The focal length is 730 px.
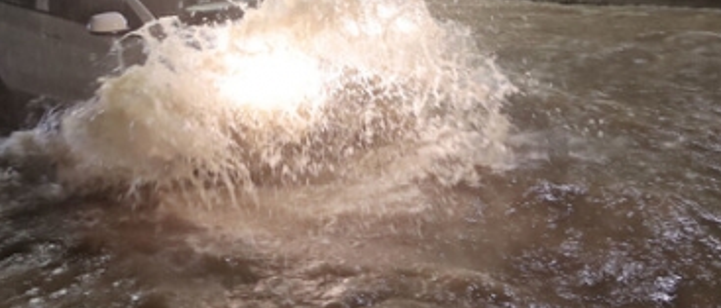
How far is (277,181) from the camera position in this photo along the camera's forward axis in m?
5.35

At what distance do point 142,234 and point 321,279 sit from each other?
134cm

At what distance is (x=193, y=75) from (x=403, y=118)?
6.01 feet

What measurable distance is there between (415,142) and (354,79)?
81 cm

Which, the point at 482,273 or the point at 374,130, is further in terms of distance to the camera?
the point at 374,130

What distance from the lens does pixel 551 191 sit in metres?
5.16

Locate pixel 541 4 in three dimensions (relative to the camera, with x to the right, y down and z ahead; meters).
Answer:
(3.37, -2.78, 13.42)

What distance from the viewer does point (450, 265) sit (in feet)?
13.6

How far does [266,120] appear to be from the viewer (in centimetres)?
566

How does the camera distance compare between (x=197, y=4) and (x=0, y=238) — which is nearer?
(x=0, y=238)

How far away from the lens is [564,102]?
7.29 metres

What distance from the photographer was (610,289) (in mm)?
3856

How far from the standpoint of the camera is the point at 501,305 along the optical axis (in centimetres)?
373

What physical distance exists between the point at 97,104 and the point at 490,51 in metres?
5.71

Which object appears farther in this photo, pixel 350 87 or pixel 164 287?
pixel 350 87

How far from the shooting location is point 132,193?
5196 millimetres

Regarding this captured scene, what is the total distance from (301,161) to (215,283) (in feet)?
5.65

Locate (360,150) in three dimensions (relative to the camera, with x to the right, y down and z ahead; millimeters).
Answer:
(3, -31, 5788)

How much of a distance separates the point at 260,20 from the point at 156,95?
42.3 inches

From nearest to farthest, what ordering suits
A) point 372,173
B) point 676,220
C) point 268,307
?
point 268,307 < point 676,220 < point 372,173

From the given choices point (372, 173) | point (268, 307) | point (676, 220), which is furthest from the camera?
point (372, 173)

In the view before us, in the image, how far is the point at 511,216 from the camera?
4768mm

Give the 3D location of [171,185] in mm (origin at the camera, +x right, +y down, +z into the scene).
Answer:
(-1350, 226, 5247)
